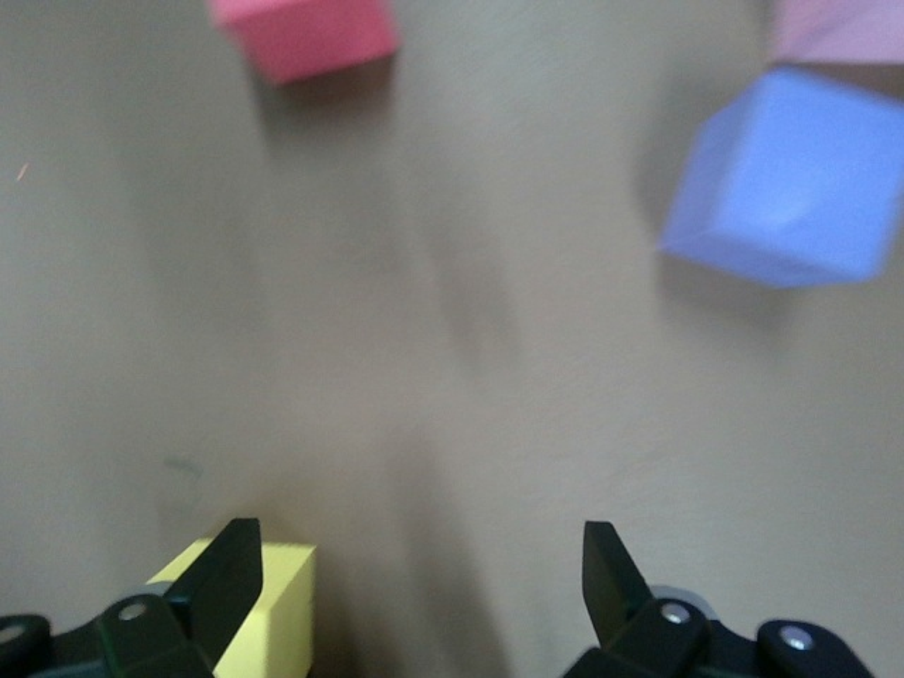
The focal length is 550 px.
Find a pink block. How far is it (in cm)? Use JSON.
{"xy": [293, 38], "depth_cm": 21.9}
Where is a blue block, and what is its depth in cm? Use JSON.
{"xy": [786, 204], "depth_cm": 19.4}
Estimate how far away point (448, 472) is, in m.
0.27
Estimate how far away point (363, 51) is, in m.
0.24
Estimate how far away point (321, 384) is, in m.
0.27
